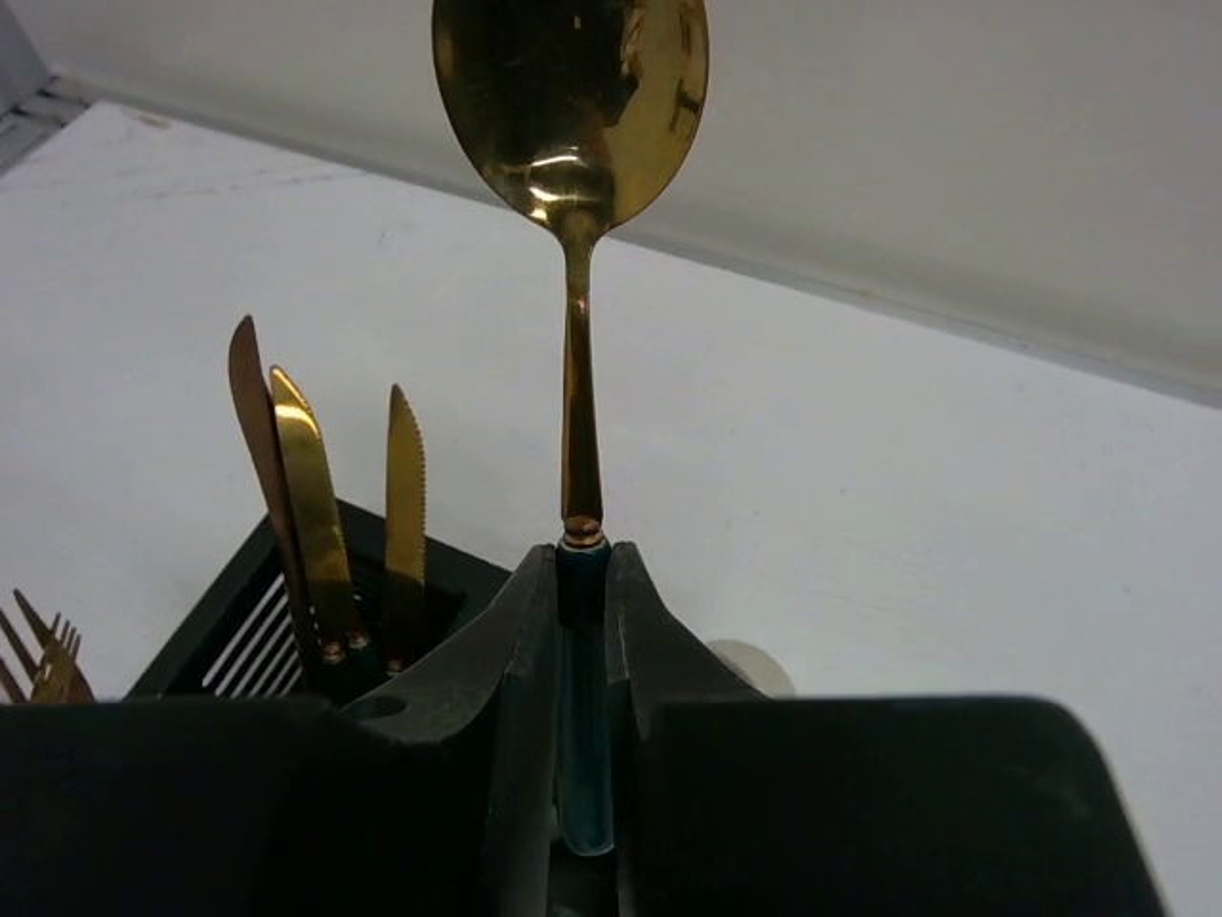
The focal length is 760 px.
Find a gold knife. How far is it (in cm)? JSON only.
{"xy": [312, 495], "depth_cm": 26.9}
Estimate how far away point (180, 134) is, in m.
0.603
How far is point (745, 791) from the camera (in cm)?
3.1
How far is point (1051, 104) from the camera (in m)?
0.432
